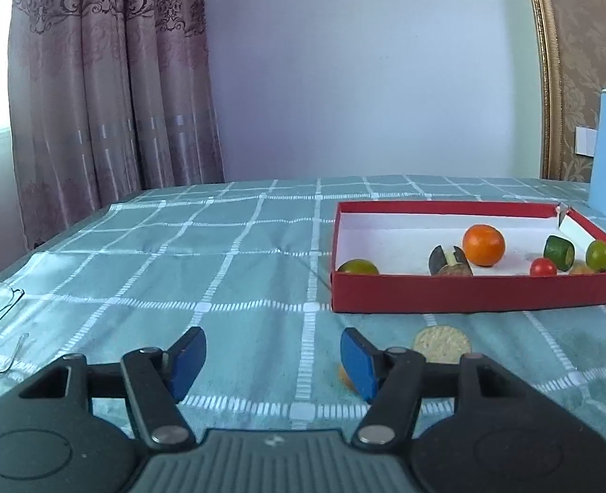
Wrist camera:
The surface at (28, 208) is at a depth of 0.63m.
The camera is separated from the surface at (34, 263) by 0.37m.
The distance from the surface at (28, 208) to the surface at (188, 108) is 0.76m.
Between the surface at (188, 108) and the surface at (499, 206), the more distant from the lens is the surface at (188, 108).
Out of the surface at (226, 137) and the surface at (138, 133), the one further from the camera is the surface at (226, 137).
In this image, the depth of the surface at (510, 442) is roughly 0.05m.
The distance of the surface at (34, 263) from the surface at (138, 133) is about 0.72m.
